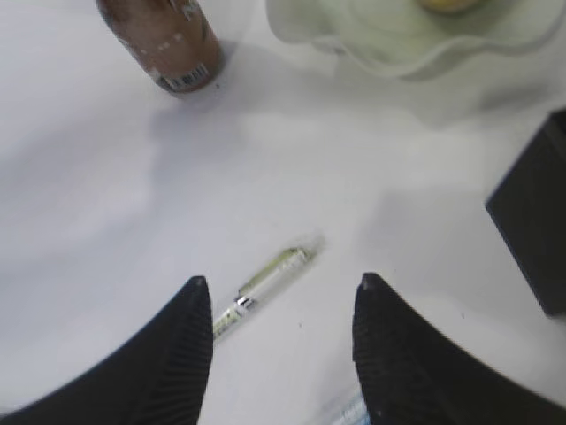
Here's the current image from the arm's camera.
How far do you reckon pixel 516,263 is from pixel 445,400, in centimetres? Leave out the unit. 20.8
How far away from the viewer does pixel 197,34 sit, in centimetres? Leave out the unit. 29.2
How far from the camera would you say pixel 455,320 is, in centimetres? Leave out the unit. 24.2
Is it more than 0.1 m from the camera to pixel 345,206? Yes.
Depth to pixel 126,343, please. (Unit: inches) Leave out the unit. 3.3
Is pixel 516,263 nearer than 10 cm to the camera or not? No.
